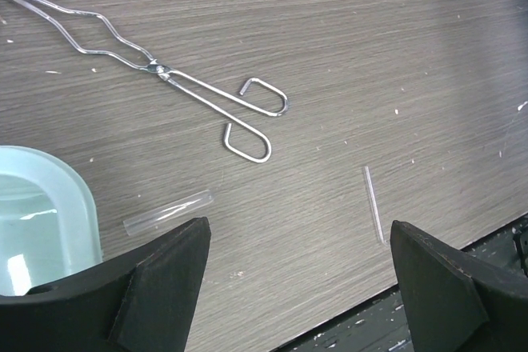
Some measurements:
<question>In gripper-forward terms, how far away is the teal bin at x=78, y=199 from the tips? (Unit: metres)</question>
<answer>approx. 0.008 metres</answer>
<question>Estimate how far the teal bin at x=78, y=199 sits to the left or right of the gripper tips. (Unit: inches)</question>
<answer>3.7 inches left</answer>
